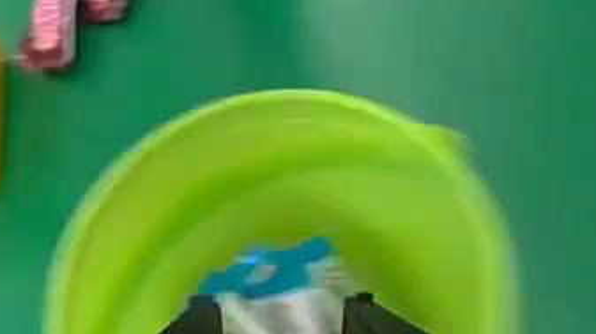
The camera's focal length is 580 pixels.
Q: Using clock directions with 12 straight ahead, is the red-wrapped candy bar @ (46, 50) nearer 9 o'clock or 3 o'clock for someone in front of the camera facing it?
[1] 3 o'clock
[2] 9 o'clock
A: 1
Q: Would the red-wrapped candy bar survive a crop that discards the right half of the image?
[1] no
[2] yes
A: 2
